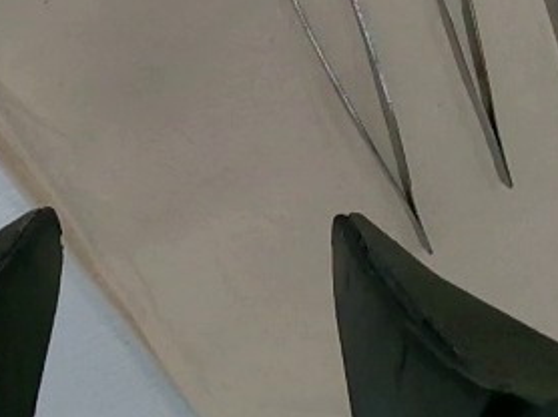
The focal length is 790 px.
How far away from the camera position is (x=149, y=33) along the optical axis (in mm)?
272

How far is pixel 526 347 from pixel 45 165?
229mm

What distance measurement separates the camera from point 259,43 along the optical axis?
0.937 ft

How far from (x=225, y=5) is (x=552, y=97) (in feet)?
0.48

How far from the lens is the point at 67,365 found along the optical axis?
0.33 meters

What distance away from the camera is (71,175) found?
0.29 meters

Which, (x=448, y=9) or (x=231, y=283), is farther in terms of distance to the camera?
(x=231, y=283)

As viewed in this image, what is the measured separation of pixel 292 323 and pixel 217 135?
98 millimetres

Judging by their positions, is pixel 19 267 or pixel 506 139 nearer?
pixel 19 267

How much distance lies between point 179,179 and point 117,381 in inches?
3.92

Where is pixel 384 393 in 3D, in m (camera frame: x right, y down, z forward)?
(0.014, 0.024, 0.107)

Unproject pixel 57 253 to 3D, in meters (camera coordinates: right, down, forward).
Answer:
(-0.042, 0.009, 0.150)

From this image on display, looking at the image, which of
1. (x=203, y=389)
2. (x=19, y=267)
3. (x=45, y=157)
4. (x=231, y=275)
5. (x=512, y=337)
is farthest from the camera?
(x=203, y=389)

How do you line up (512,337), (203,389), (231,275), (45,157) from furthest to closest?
(203,389) → (231,275) → (45,157) → (512,337)

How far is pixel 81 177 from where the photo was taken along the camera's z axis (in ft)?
0.95

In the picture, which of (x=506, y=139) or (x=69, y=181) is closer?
(x=69, y=181)

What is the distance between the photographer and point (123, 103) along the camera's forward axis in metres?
0.28

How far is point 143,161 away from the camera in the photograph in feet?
0.97

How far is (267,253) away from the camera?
1.083ft

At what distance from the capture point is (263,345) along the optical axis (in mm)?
352

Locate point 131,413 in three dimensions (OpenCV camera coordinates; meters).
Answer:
(-0.066, 0.090, 0.353)

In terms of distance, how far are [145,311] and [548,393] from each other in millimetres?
269

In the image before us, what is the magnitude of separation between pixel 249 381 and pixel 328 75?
0.475ft
